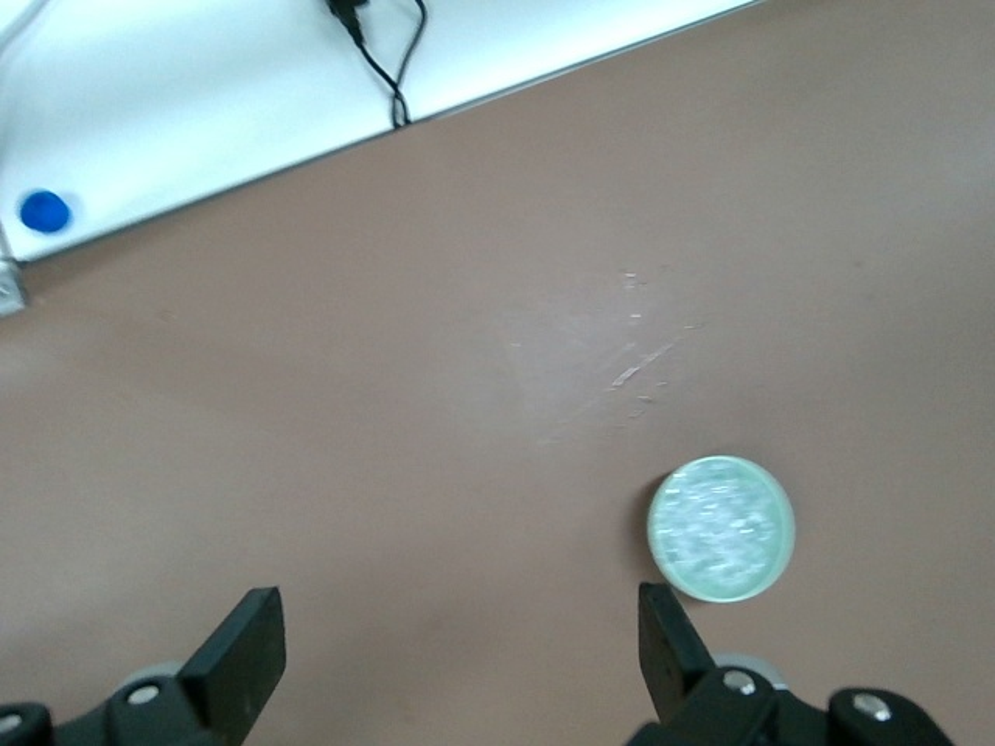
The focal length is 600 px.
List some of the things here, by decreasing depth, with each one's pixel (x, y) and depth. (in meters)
white board: [131, 112]; 0.607 m
blue round magnet: [42, 210]; 0.586 m

